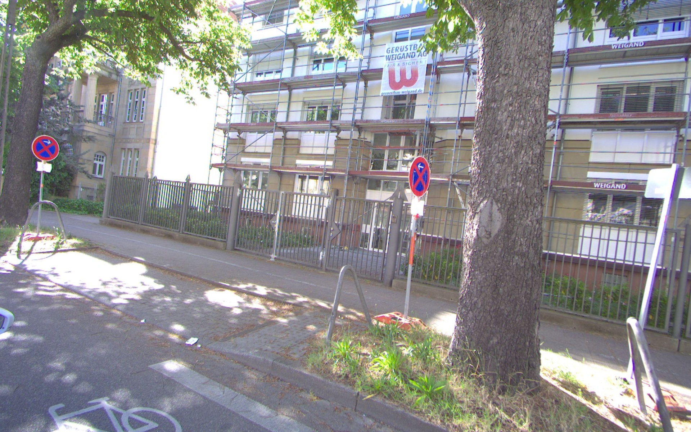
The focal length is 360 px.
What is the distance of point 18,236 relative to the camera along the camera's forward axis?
8611 mm

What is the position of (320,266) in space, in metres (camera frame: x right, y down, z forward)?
(-0.70, 1.05, 9.51)

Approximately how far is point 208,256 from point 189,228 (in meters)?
3.74

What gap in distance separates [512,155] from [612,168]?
959cm

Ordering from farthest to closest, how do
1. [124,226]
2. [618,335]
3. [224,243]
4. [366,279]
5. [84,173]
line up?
[84,173], [124,226], [224,243], [366,279], [618,335]

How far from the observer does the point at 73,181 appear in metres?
24.2

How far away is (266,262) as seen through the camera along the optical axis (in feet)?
32.7

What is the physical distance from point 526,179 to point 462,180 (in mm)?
10347

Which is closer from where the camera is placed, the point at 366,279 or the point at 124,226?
the point at 366,279

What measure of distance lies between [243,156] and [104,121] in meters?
15.1

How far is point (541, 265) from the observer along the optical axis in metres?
3.22

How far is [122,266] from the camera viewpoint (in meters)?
7.81

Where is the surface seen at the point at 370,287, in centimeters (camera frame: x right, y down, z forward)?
(54, 137, 814)

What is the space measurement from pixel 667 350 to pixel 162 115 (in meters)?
27.0

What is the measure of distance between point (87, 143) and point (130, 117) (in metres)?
3.20

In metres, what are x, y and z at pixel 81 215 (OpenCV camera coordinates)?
(-14.21, -0.52, 18.98)

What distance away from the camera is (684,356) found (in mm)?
5673

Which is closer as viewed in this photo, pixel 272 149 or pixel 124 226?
pixel 124 226

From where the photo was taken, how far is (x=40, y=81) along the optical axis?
962cm

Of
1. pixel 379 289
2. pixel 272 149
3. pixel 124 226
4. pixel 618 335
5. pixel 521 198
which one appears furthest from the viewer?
pixel 272 149

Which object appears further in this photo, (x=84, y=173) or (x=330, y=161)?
(x=84, y=173)

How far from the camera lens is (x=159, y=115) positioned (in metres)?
23.8

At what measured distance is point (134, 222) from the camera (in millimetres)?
13818
